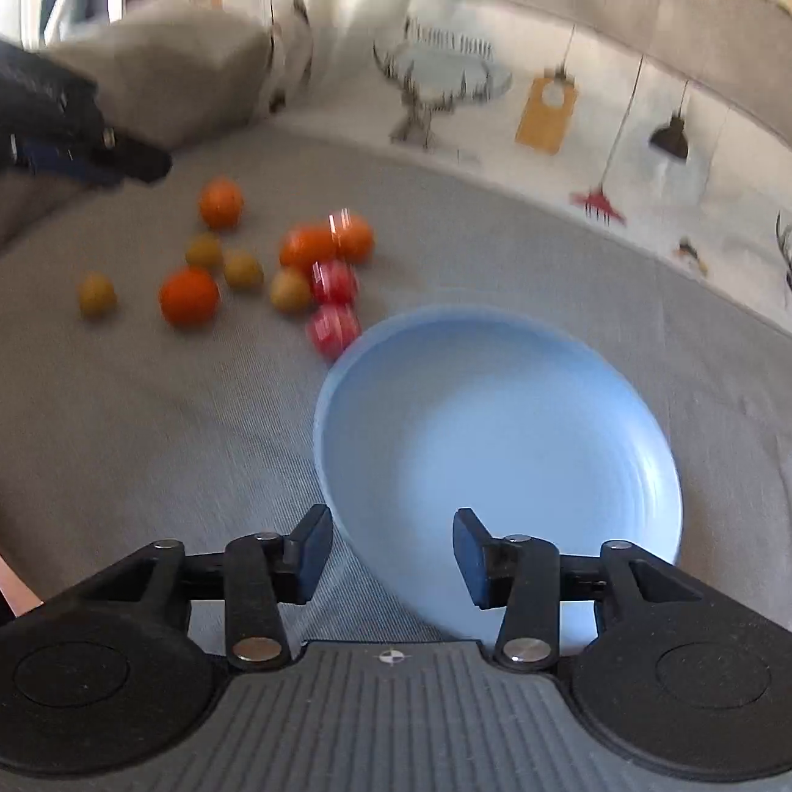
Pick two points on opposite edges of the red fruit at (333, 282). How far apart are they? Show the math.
True size ≈ 2.9 cm
Edge pixels: (312, 282), (358, 282)
Apparent size = 358 - 312 = 46 px
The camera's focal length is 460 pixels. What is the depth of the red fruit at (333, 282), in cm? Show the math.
Depth = focal length · true size / apparent size = 460 · 2.9 / 46 = 29.0 cm
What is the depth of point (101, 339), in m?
0.238
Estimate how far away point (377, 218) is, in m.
0.376
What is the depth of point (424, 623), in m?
0.176
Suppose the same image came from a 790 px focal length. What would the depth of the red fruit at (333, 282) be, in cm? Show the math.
Depth = focal length · true size / apparent size = 790 · 2.9 / 46 = 49.8 cm
